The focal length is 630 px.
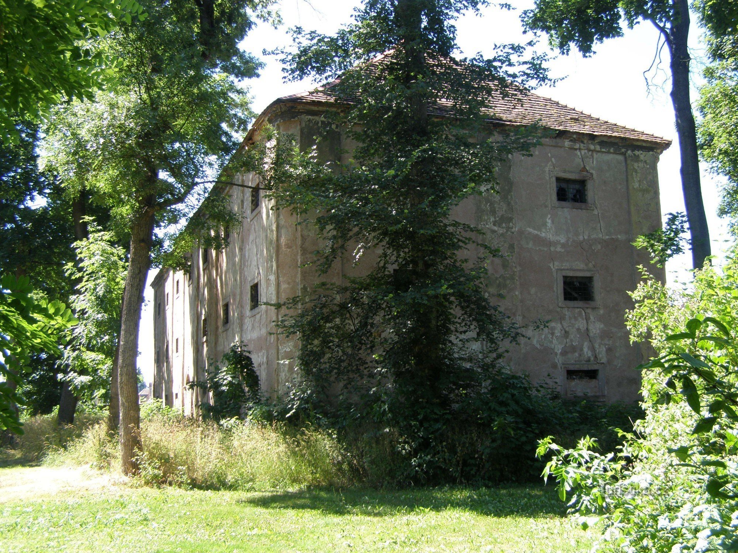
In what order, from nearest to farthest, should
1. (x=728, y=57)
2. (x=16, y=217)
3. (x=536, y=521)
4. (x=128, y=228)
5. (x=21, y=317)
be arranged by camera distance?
(x=21, y=317), (x=536, y=521), (x=128, y=228), (x=728, y=57), (x=16, y=217)

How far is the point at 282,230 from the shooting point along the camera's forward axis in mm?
16250

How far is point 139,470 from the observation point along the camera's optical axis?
1329 centimetres

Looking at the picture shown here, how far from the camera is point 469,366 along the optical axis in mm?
14289

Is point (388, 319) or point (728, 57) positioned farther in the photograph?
point (728, 57)

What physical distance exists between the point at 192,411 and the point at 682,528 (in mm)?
22116

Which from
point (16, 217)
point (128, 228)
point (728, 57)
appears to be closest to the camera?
point (128, 228)

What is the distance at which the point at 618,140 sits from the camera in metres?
19.1

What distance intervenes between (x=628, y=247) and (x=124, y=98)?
14.1 m

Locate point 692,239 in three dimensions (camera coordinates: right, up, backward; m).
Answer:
(8.10, 0.92, -15.86)

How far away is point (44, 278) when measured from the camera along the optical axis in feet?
87.7

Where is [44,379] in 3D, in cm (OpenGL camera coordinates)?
(-1773, -562, -3459)

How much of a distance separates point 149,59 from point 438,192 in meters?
7.41

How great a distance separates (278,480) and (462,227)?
6555 millimetres

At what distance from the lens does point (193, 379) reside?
2553 centimetres

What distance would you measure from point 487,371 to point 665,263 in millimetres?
6950

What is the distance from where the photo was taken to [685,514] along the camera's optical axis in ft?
11.4

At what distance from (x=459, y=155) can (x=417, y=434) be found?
5713 millimetres

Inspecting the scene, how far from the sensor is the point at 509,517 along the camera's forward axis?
8.48 metres

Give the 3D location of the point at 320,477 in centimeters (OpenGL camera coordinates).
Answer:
(-91, -379, -1190)

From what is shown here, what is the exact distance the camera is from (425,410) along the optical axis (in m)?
12.3

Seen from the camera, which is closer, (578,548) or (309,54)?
(578,548)

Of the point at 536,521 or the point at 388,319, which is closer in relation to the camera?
the point at 536,521
